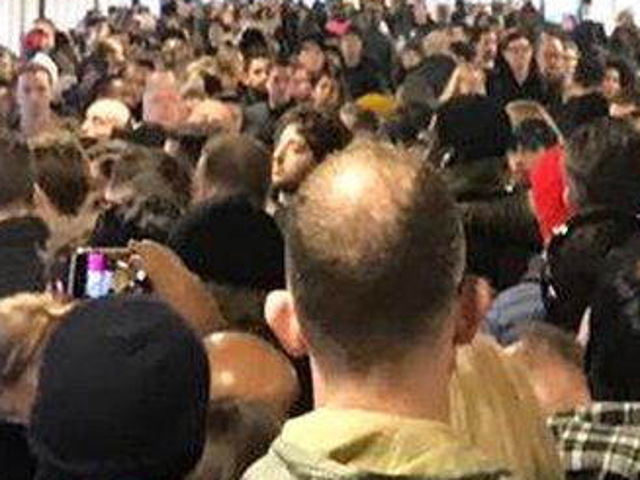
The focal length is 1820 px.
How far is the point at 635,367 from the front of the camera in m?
3.19

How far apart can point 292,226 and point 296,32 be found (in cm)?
1533

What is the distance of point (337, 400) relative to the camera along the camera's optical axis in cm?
216

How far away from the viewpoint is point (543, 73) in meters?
11.2

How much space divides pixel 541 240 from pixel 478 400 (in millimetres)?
3120

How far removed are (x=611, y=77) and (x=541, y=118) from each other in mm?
2473

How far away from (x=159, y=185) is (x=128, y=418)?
367cm

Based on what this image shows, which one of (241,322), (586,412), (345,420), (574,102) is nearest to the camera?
(345,420)

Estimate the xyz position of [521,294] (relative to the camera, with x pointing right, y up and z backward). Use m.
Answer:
(0.54, -0.15, -4.91)

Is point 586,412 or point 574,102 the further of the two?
point 574,102

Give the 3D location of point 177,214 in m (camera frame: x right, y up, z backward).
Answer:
(-0.47, 0.08, -6.05)

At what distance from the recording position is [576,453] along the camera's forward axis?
2801 mm

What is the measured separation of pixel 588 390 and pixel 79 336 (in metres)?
1.07

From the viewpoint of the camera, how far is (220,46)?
1557 centimetres

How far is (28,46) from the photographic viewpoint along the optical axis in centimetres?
1645

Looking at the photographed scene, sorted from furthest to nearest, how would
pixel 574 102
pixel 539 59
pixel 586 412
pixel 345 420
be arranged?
pixel 539 59, pixel 574 102, pixel 586 412, pixel 345 420

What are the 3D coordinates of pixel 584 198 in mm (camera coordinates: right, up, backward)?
(737, 114, -5064)

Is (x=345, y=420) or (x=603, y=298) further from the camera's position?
(x=603, y=298)

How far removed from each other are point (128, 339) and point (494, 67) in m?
8.93

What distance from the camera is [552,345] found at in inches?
139

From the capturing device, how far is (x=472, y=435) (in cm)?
251

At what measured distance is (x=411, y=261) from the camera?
84.7 inches
